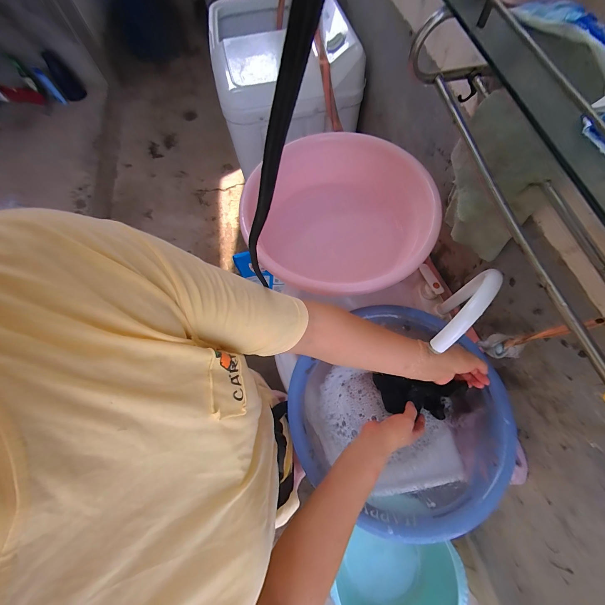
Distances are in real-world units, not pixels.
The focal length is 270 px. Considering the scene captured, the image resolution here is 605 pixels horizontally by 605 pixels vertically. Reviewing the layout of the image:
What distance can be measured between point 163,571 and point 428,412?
50.7cm

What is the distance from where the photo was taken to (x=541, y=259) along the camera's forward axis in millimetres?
387

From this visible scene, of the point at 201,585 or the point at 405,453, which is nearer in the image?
the point at 201,585

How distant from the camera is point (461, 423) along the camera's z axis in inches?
20.18

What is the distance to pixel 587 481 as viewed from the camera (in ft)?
1.275

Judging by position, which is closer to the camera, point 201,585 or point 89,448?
point 89,448

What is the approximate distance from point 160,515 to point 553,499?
612mm

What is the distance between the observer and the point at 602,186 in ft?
0.700

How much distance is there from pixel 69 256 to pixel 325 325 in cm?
25.4

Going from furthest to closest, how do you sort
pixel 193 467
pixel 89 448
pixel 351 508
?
pixel 351 508
pixel 193 467
pixel 89 448

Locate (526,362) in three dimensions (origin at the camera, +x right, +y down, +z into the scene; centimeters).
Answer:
(37.3, 10.0, 45.1)

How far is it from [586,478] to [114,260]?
0.638m

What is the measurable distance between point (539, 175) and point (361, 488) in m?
0.450

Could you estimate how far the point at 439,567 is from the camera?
77.1 centimetres

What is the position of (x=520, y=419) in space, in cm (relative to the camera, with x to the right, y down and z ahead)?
(39.4, 21.2, 48.9)

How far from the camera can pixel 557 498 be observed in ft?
1.456

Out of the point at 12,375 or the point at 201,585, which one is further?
the point at 201,585

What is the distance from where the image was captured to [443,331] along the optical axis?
368 mm

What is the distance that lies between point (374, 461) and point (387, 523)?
0.090 meters

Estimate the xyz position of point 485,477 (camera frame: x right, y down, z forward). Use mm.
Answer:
(276, 264, 408)

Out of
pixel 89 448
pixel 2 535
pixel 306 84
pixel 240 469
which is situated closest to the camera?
pixel 2 535

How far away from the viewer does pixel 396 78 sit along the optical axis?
2.248 ft

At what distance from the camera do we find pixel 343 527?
33.3cm
